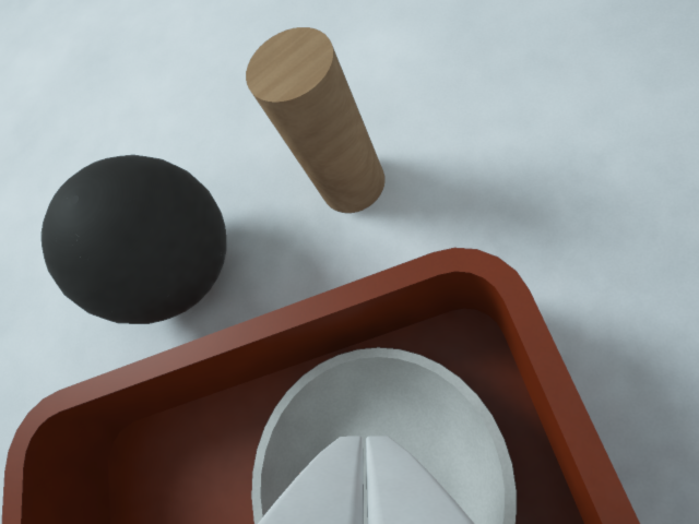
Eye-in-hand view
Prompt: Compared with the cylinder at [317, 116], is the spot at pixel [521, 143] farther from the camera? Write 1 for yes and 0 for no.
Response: 1

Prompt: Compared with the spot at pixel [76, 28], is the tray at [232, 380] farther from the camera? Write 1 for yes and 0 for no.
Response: 0

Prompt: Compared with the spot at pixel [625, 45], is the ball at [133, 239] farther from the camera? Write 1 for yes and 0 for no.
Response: 0

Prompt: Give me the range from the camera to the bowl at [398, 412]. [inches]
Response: Close to 6.5 inches.

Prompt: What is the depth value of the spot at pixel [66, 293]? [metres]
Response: Roughly 0.172 metres.

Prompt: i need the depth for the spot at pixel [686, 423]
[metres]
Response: The depth is 0.147 metres.

